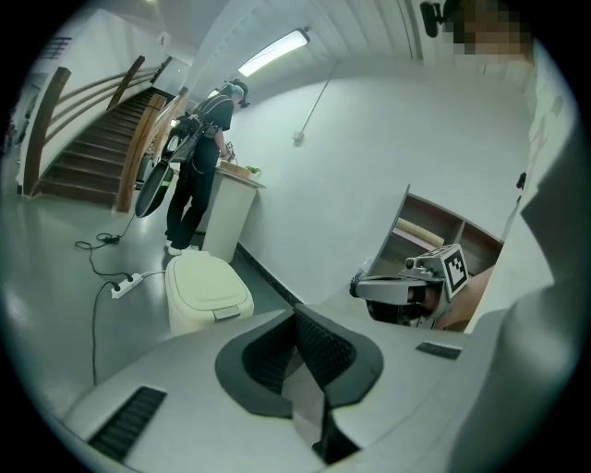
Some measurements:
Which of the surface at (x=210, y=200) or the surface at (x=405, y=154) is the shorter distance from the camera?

The closer one is the surface at (x=405, y=154).

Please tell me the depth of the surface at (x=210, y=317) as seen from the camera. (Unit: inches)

The depth is 10.2 inches.

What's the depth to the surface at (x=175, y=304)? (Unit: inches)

The surface at (x=175, y=304) sits about 9.8 inches away.

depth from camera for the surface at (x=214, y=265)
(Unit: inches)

Roughly 17.7 inches from the viewpoint.

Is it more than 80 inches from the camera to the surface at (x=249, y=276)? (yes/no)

No.

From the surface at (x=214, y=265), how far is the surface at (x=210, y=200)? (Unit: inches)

Roughly 37.4 inches.

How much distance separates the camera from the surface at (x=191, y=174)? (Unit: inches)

That's 33.3 inches.

